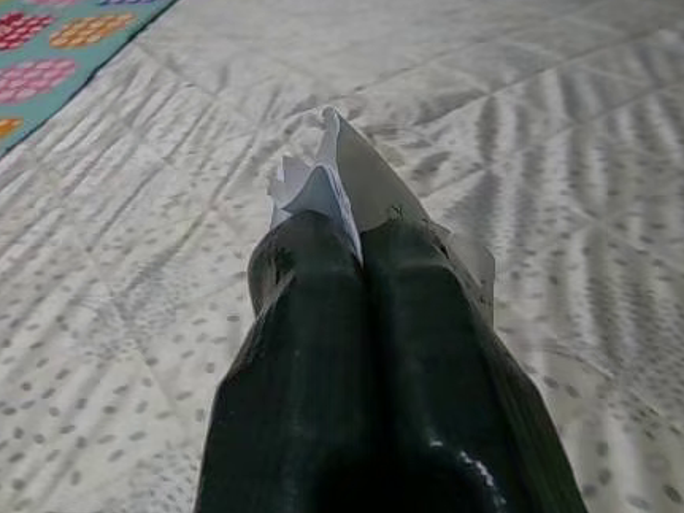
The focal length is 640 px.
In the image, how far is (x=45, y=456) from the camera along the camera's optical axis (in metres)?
0.335

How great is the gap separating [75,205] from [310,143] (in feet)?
0.674

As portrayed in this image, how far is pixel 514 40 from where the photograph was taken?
0.680 meters

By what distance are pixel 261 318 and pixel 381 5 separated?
81.0 centimetres

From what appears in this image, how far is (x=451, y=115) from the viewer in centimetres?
56.9

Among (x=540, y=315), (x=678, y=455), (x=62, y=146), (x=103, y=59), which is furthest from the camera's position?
(x=103, y=59)

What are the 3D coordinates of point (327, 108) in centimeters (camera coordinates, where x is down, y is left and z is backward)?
(-14.0, 1.4, -60.9)

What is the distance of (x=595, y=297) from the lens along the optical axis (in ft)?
1.253

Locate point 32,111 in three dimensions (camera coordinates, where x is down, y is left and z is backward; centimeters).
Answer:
(-16.0, 34.4, -69.2)

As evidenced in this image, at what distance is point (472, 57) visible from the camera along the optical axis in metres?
0.660

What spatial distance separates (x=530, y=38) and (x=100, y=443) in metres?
0.572

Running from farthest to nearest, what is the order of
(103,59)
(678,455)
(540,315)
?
(103,59) > (540,315) > (678,455)

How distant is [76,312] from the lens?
42.1 cm

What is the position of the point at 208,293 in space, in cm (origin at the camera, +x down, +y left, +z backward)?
(2.4, 8.7, -41.9)

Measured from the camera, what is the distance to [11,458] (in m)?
0.337

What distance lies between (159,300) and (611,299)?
0.275 m

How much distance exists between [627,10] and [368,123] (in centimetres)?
35.4

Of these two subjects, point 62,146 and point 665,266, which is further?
point 62,146

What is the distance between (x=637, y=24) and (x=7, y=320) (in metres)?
0.654

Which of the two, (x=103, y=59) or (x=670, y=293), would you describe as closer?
(x=670, y=293)

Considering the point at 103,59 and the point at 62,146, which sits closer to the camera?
the point at 62,146

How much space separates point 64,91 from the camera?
0.728 meters

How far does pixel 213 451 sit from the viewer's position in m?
0.063
